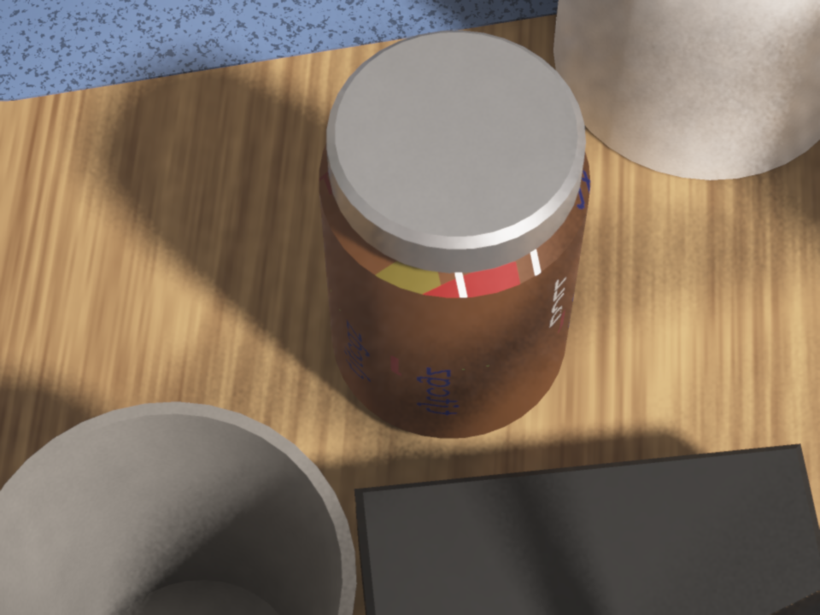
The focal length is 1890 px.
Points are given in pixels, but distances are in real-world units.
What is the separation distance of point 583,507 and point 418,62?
113mm

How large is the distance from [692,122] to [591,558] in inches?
5.39

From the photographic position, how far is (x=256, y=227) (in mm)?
540

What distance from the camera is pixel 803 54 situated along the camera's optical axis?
0.50m

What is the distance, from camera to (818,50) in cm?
49.8

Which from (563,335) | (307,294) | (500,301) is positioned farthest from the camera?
(307,294)

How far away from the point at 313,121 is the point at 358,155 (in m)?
0.13

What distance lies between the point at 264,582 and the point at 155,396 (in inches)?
2.67

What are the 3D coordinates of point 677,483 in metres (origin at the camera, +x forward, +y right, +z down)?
(0.457, 0.065, 0.043)

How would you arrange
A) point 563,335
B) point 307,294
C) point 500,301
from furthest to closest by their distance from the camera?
point 307,294, point 563,335, point 500,301

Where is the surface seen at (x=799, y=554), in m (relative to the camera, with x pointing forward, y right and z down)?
(0.449, 0.092, 0.059)

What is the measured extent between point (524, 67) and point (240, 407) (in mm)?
134

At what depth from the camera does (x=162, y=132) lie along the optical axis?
55.5 cm

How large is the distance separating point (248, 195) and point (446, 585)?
0.15m

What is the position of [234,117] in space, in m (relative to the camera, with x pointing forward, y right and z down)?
(0.558, -0.052, -0.056)

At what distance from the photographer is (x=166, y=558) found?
476 millimetres

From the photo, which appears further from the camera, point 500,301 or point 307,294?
point 307,294

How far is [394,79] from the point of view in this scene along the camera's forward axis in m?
0.44

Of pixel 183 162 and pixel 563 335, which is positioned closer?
pixel 563 335

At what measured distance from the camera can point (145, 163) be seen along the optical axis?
550 millimetres

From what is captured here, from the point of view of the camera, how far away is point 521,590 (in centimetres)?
44.5

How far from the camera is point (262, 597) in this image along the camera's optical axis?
0.48 metres

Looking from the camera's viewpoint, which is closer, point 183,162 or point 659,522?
point 659,522
